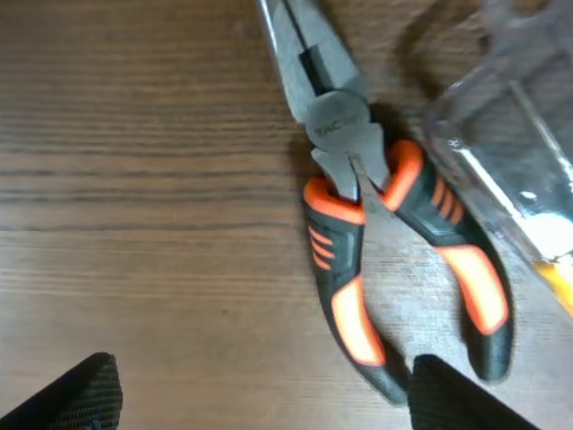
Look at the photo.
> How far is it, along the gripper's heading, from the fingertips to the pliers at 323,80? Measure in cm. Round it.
4 cm
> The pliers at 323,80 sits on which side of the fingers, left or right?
Right
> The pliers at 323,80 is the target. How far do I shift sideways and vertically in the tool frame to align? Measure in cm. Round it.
Right by 1 cm and up by 6 cm
